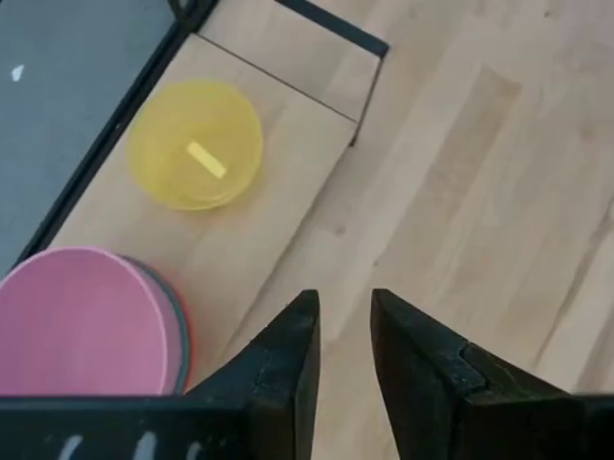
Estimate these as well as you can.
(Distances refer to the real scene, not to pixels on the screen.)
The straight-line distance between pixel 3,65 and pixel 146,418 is 175.8 centimetres.
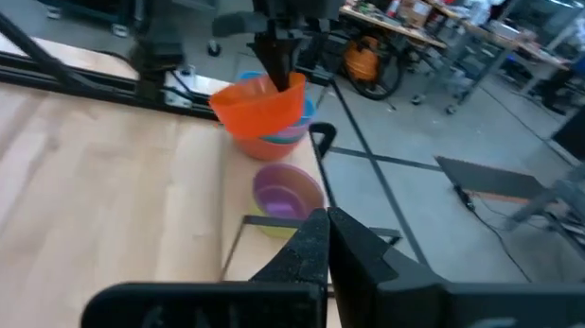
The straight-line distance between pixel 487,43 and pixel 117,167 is 417.4 centimetres.
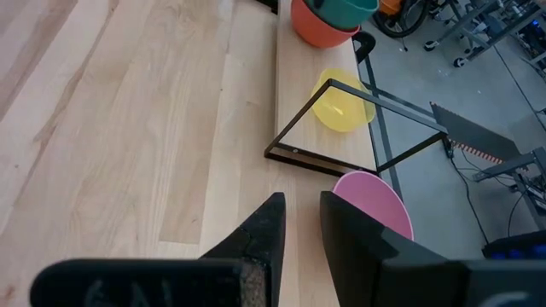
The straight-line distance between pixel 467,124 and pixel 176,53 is 320.0 centimetres.
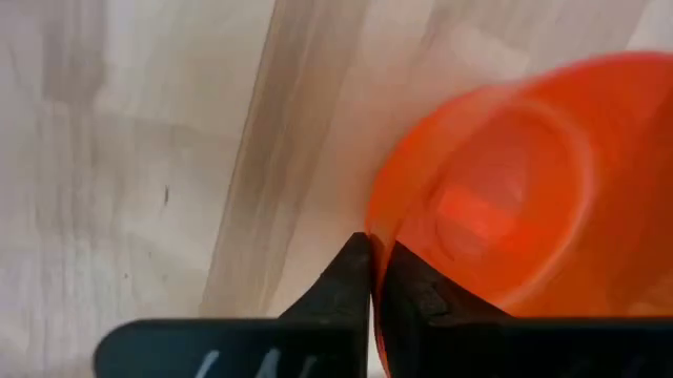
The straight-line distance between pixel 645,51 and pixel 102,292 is 24.0 centimetres.
